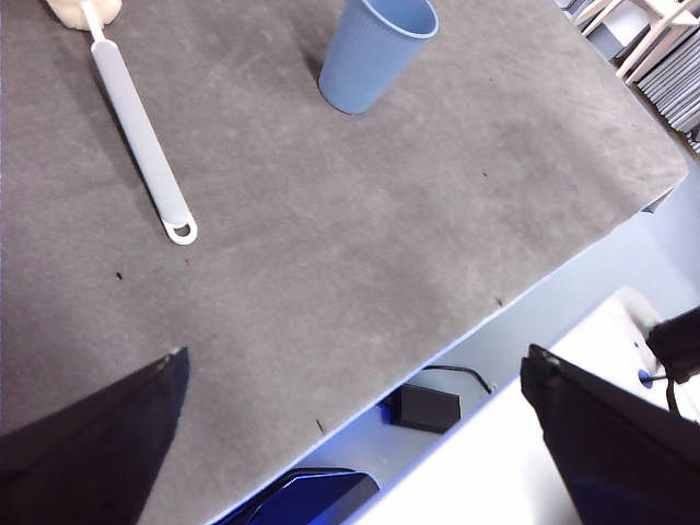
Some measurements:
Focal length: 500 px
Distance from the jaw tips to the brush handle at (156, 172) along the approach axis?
0.228 meters
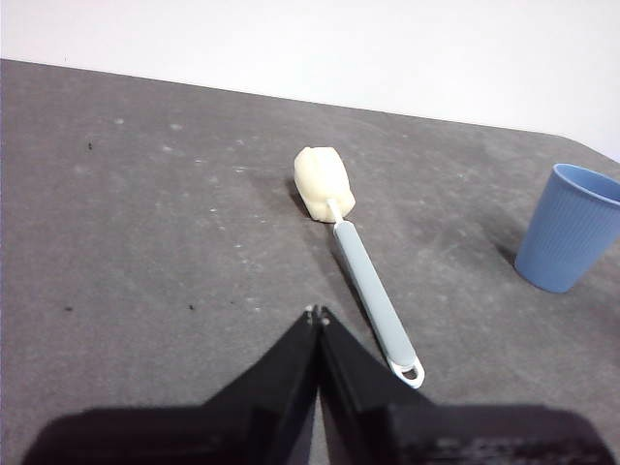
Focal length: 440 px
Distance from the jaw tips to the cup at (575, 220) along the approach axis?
0.258 meters
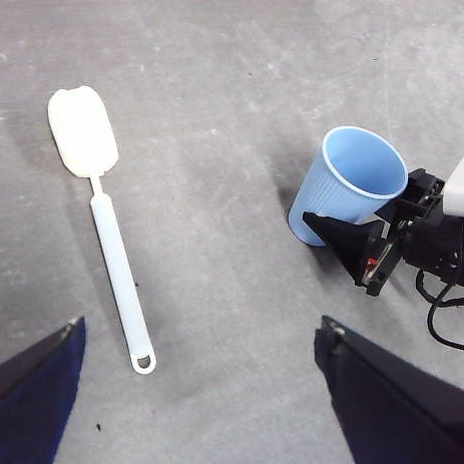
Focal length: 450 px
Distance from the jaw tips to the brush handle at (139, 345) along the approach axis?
0.204 meters
